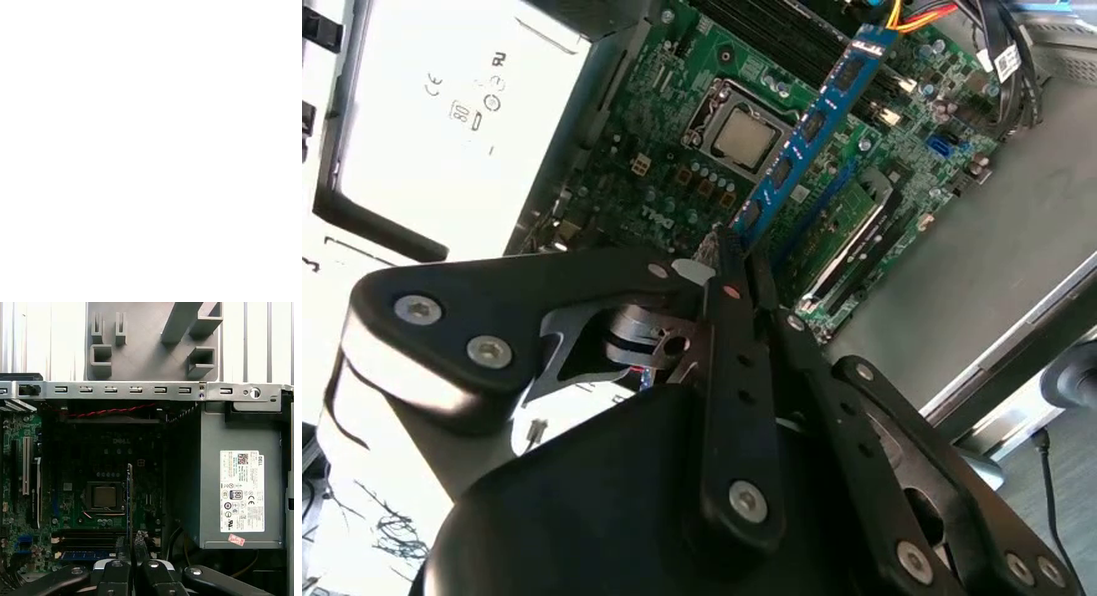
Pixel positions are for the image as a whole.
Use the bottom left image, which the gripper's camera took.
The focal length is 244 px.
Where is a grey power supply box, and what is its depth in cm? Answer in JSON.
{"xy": [238, 479], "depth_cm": 23.0}
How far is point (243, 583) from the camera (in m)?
0.097
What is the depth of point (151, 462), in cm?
37.1
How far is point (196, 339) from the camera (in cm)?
38.2
